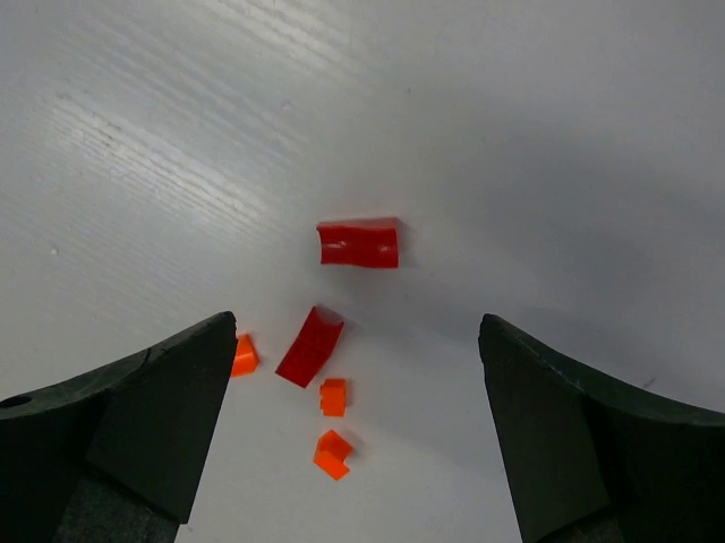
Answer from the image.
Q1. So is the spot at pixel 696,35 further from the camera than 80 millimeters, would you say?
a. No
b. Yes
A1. b

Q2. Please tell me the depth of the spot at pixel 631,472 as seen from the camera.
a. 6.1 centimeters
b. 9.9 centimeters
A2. a

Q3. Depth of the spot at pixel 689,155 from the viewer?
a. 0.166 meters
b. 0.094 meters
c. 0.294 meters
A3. a

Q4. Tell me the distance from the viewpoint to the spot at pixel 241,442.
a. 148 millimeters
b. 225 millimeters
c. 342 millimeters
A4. b

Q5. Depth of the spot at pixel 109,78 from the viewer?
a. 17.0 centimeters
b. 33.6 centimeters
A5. a

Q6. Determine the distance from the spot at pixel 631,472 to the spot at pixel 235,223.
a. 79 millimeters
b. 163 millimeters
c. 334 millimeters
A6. b

